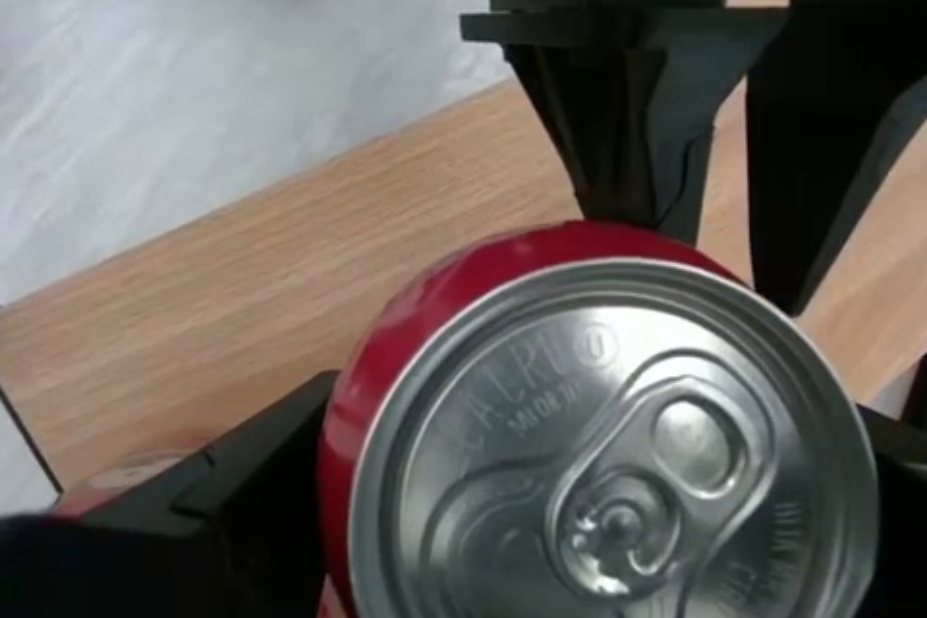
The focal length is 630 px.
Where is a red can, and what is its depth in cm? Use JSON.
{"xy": [549, 408], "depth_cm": 6.9}
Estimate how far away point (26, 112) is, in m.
0.23
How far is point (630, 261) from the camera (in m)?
0.07
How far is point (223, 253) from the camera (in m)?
0.20
